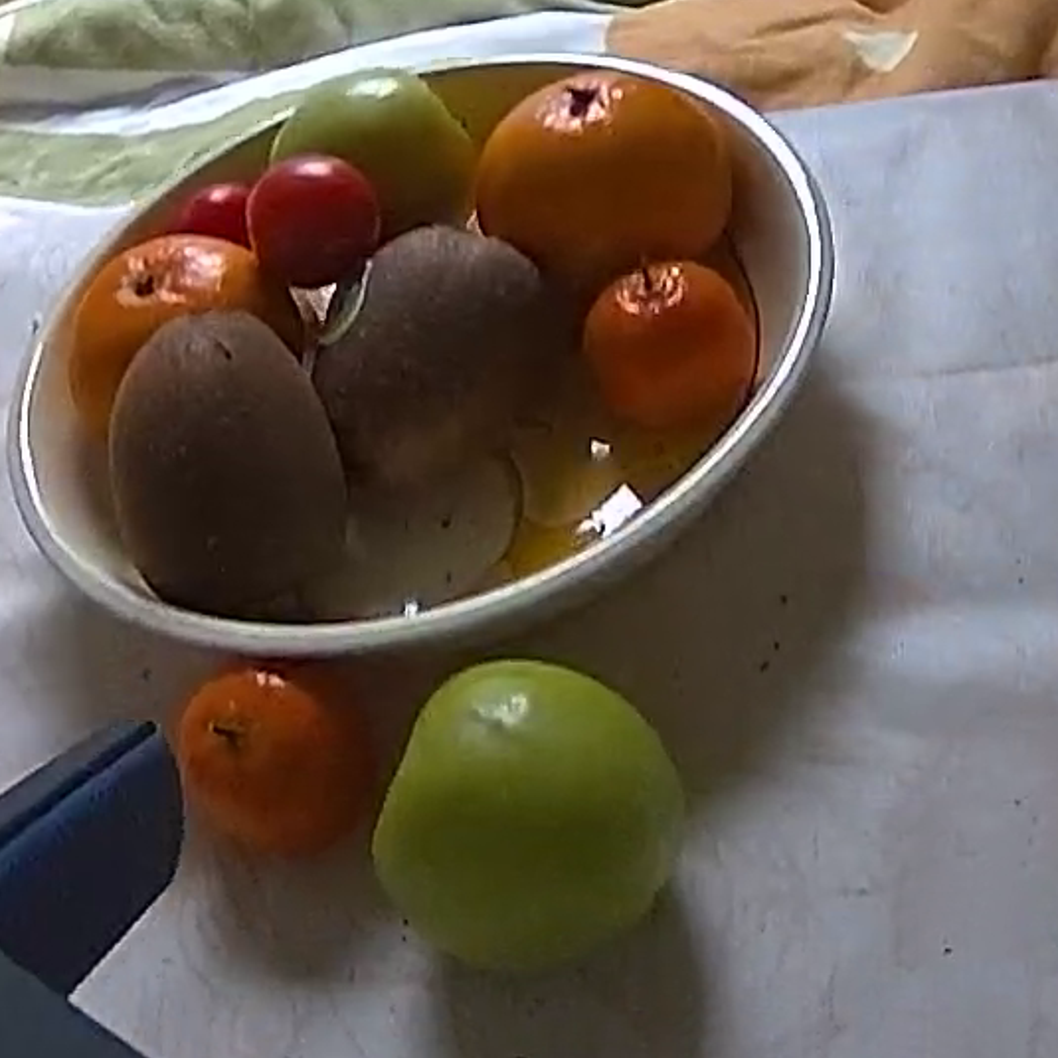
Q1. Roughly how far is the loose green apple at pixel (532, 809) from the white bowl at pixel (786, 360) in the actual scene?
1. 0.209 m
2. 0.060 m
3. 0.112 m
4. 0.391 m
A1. 3

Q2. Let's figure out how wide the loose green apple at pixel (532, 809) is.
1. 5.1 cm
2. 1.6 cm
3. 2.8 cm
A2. 1

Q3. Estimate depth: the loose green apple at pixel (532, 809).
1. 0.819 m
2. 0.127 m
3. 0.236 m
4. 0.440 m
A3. 3

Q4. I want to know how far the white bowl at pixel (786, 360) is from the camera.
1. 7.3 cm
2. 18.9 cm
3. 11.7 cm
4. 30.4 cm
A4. 4

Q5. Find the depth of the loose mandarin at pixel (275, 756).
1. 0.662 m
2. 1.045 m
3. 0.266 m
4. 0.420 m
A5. 3

